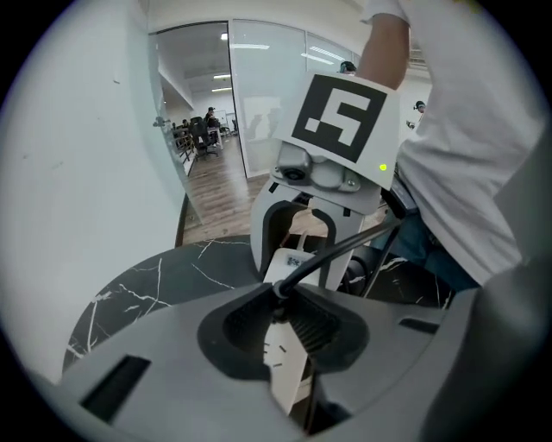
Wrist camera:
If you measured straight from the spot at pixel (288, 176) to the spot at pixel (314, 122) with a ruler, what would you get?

Best guess: 50 millimeters.

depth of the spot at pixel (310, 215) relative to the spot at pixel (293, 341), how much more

Estimated 1249 millimeters.

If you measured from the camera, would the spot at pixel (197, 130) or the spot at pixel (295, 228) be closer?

The closer one is the spot at pixel (295, 228).

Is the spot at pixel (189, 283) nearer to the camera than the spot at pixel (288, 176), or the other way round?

That would be the spot at pixel (288, 176).

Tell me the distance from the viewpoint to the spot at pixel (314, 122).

It's 87 millimeters away.

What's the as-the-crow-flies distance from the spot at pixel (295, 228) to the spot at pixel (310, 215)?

About 240 millimeters.

